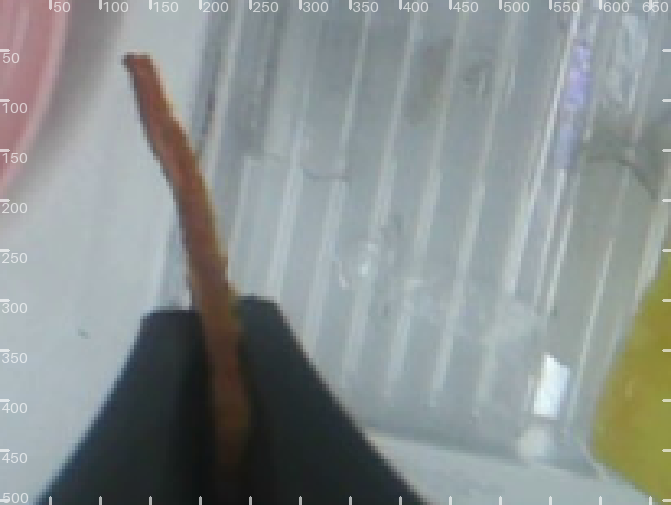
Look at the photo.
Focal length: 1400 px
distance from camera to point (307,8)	281 mm
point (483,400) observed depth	303 mm
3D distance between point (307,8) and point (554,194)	63 mm
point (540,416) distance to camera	305 mm
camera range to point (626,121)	291 mm
